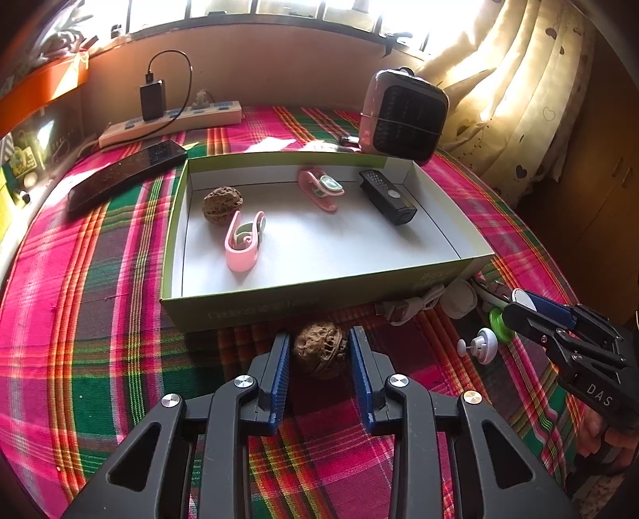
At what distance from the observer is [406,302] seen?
0.146 meters

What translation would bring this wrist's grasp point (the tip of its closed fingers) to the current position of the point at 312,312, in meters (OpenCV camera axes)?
(-0.004, -0.010, 0.014)

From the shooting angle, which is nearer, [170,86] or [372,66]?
[170,86]

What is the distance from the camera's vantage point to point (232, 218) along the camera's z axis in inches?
6.88

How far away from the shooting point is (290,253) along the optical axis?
0.174 metres

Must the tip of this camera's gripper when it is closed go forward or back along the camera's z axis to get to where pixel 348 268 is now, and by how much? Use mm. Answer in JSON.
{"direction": "forward", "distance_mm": 46}

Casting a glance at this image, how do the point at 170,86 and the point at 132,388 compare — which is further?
the point at 170,86

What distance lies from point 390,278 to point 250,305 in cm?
7.9

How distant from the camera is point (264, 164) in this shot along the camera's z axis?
20.6 centimetres

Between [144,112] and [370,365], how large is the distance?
1.477 feet

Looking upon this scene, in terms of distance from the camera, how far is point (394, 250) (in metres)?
0.197

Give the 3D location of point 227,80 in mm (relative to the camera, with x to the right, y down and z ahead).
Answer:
(-188, -391, 366)

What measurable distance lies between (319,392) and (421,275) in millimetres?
94

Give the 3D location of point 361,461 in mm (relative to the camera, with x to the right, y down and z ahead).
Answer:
(22, 99, 99)

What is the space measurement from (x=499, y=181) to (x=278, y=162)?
2.848ft

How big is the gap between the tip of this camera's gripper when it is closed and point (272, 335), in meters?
0.027

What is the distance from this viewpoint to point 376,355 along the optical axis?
3.70 inches

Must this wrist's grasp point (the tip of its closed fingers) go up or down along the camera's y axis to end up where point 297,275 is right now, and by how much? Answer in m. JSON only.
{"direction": "up", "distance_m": 0.032}

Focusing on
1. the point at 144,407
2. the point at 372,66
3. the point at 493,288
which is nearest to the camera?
the point at 144,407

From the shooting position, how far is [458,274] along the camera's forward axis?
0.560 ft

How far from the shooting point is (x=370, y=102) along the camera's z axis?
253mm

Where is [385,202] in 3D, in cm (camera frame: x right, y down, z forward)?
(6.0, -6.2, 20.9)

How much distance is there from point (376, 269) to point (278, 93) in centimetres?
47.0

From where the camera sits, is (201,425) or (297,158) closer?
(201,425)

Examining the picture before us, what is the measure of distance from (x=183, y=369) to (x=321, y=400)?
0.077m

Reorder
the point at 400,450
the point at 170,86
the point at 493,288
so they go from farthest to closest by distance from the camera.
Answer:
the point at 170,86, the point at 493,288, the point at 400,450

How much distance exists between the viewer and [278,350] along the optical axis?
0.098 meters
